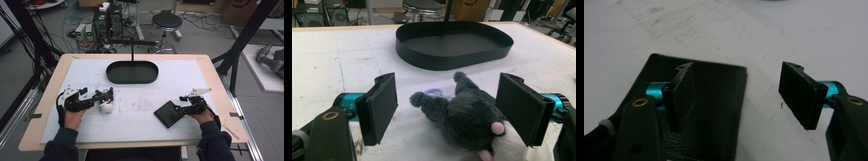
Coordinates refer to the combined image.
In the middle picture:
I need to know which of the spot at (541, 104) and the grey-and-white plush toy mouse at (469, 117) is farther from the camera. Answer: the grey-and-white plush toy mouse at (469, 117)
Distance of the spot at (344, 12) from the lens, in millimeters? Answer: about 1290 mm
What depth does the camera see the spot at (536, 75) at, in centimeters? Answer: about 30.7 cm
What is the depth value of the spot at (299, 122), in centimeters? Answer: about 15.2 cm
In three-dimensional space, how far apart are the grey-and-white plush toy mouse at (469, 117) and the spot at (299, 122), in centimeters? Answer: about 17.6 cm
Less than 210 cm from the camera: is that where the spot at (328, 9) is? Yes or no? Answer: yes
